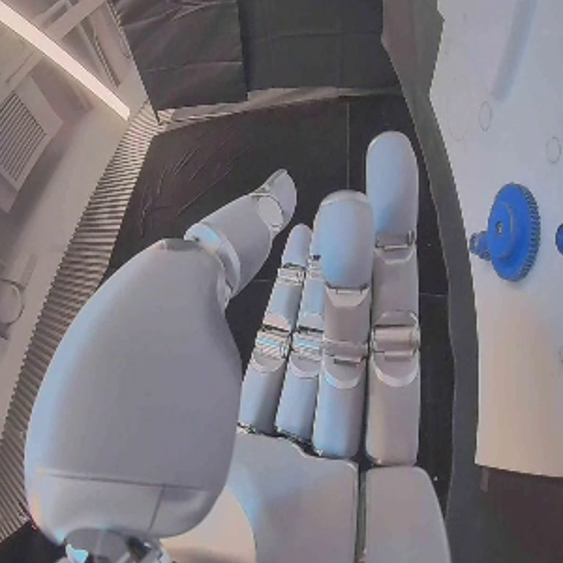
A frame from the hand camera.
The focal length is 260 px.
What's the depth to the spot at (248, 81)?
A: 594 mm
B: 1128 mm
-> B
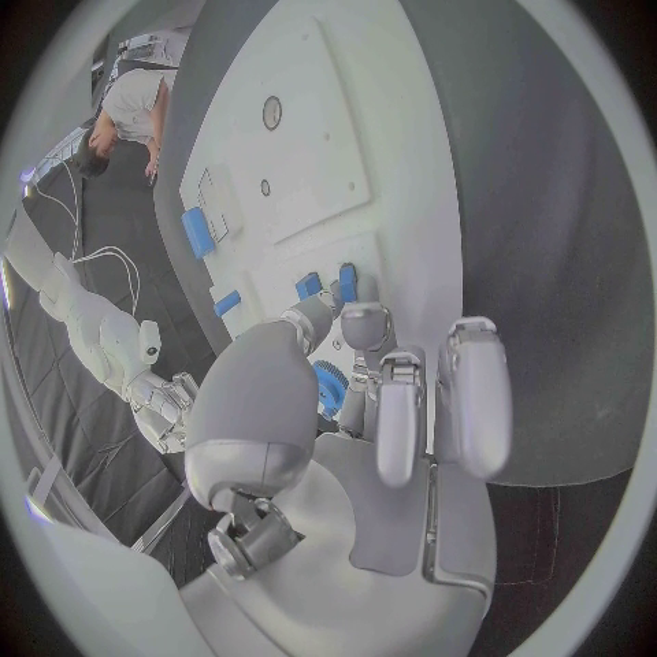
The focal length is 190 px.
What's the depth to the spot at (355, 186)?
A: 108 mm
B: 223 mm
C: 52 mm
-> A
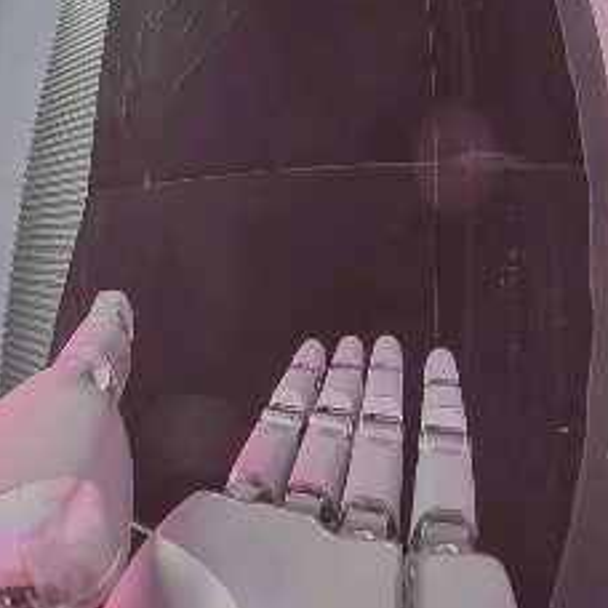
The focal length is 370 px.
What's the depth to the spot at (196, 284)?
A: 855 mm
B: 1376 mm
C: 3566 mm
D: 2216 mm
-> A
